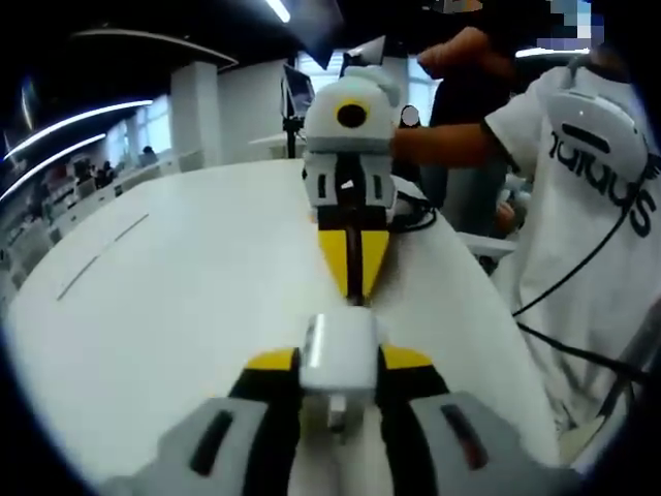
- distance camera to pixel <403, 363>: 3.3 in
- measured depth of the adapter at pixel <341, 352>: 3.5 in
- sensor-to-pixel <230, 313> distance: 5.9 in
- sensor-to-pixel <371, 322> distance: 4.3 in
- pixel <257, 298> range from camera: 6.5 in
